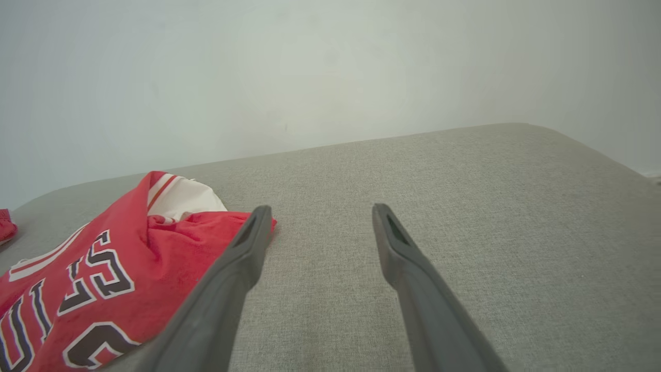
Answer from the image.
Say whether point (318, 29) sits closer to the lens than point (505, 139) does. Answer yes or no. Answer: no
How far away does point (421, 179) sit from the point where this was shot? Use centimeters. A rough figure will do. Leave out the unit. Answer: 30
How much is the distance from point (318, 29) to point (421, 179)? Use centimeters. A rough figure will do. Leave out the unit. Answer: 38
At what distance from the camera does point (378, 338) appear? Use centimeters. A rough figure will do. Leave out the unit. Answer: 17
